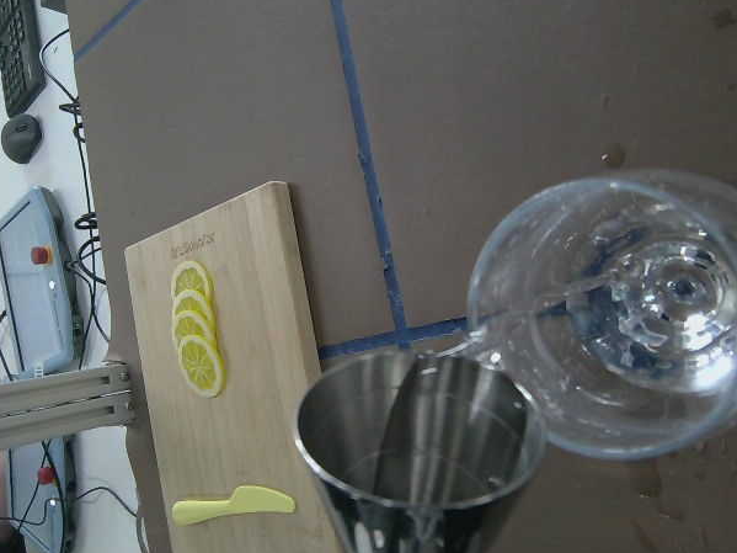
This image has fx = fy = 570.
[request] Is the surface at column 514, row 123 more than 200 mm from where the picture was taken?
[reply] yes
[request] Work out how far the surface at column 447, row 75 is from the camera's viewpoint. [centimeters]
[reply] From the lens, the surface at column 447, row 75 is about 37.4 cm away.
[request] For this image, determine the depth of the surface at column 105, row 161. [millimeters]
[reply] From the lens, the surface at column 105, row 161 is about 656 mm away.
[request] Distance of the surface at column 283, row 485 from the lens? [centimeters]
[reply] The estimated depth of the surface at column 283, row 485 from the camera is 46.2 cm.
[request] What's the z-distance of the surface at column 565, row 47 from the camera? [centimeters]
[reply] Seen from the camera, the surface at column 565, row 47 lies at a depth of 32.6 cm.
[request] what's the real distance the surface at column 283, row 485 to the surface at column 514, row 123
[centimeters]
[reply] The segment joining the surface at column 283, row 485 and the surface at column 514, row 123 has a length of 32.7 cm.
